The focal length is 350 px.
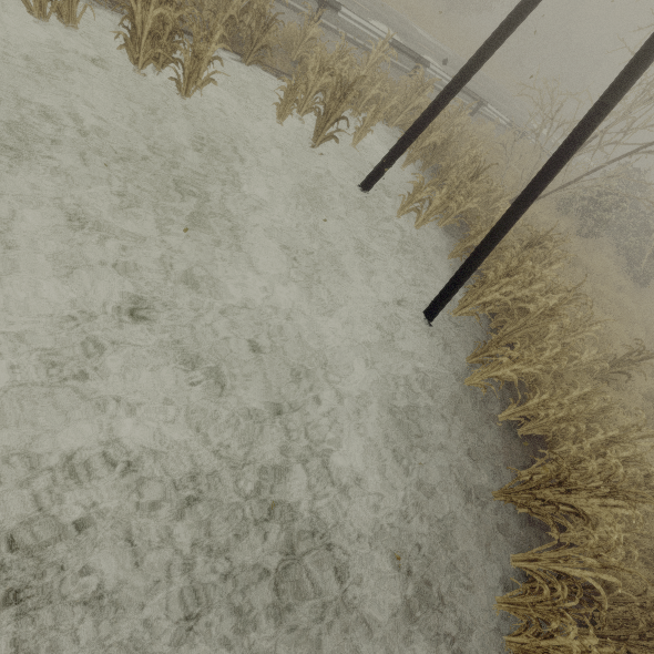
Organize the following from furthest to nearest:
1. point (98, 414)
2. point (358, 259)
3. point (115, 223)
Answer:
point (358, 259) > point (115, 223) > point (98, 414)

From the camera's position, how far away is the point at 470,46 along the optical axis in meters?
28.5

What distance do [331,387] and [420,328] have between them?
285cm

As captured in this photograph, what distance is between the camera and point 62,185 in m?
4.93

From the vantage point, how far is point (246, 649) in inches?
141

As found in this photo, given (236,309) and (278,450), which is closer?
(278,450)

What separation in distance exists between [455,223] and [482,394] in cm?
576

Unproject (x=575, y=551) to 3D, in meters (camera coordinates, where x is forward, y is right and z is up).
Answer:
(5.13, 3.51, -3.16)

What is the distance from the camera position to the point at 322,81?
824cm

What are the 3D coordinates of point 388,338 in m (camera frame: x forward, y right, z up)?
(6.90, 1.19, -0.22)

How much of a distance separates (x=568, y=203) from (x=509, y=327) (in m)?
12.9

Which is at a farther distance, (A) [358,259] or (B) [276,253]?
(A) [358,259]

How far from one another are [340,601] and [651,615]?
495cm

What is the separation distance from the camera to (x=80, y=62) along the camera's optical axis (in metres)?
6.19

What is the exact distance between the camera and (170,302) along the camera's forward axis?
494 centimetres

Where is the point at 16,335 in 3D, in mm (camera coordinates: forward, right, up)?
(3831, -3405, -88)

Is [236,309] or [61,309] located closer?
[61,309]

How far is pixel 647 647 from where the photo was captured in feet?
16.7

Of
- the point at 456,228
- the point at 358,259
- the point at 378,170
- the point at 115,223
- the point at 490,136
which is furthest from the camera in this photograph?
the point at 490,136

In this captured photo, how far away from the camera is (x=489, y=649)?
16.1 feet

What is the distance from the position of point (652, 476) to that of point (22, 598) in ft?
30.9

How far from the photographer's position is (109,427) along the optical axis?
3.88m
